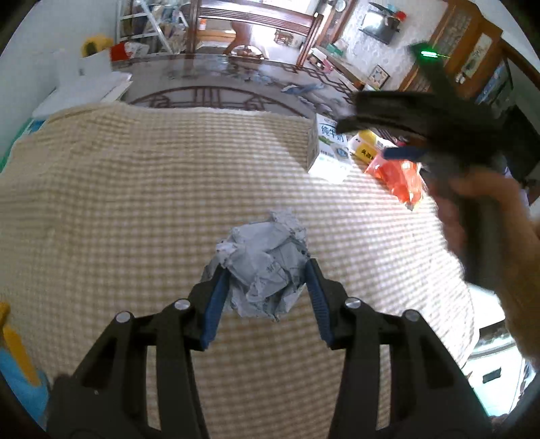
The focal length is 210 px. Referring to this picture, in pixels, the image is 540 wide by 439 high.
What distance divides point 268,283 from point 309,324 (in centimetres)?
10.1

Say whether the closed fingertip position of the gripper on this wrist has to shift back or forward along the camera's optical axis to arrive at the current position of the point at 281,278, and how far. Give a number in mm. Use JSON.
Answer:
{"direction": "back", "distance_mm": 21}

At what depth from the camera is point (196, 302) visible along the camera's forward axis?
0.077 m

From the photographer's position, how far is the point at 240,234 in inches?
4.82

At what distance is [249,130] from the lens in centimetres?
28.9

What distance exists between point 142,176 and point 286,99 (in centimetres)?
31.9

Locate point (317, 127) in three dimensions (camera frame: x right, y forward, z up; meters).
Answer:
(0.070, 0.275, 0.120)

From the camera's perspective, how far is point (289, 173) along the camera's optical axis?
10.37 inches

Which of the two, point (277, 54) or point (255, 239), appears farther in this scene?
point (277, 54)

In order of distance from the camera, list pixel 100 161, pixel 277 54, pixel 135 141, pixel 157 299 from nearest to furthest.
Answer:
pixel 157 299, pixel 100 161, pixel 135 141, pixel 277 54

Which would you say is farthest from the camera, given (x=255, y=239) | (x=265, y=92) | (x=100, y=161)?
(x=265, y=92)

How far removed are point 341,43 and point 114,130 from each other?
4.033 meters

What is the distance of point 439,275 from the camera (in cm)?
25.2

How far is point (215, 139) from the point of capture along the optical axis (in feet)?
0.851

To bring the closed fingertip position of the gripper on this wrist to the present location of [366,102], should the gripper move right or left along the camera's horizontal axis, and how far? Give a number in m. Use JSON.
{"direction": "right", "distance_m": 0.076}

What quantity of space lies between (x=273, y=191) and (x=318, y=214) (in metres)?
0.059

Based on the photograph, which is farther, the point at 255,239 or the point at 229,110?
the point at 229,110

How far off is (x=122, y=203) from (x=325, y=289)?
205 millimetres

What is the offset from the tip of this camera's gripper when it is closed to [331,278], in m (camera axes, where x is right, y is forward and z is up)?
(0.067, 0.072, -0.035)

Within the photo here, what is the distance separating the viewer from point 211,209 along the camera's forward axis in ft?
0.678

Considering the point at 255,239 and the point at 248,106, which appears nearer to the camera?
the point at 255,239

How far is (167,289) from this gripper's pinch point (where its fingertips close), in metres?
0.095

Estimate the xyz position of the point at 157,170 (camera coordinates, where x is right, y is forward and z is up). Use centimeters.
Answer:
(-12.8, 21.1, 4.8)

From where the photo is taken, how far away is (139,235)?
16.9 cm

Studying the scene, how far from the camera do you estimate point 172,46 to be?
0.759m

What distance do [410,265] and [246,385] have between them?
0.260m

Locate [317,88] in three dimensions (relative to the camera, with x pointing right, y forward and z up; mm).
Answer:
(129, 469, 325)
